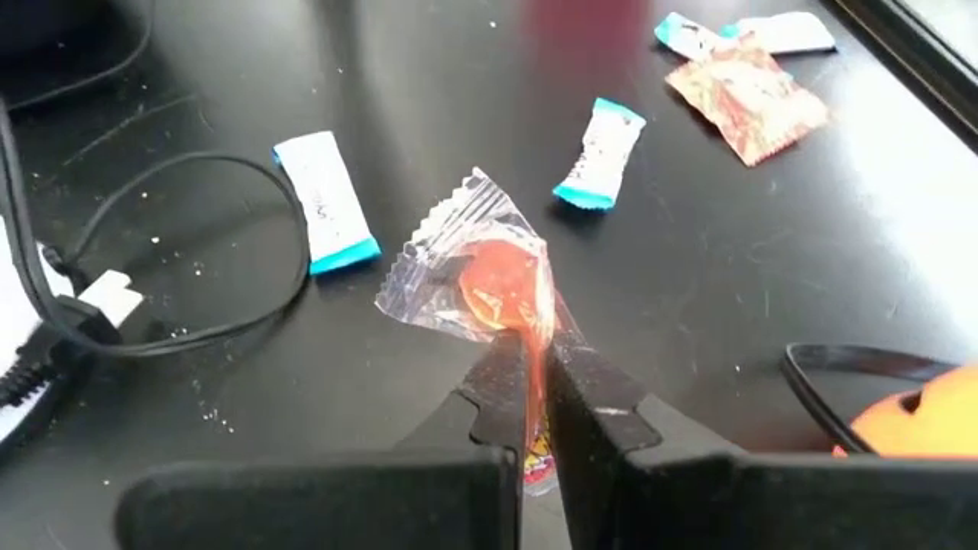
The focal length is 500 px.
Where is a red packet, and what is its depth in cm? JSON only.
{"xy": [735, 84], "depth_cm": 32.6}
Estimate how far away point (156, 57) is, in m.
0.294
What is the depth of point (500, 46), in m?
0.334
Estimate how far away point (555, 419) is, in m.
0.093
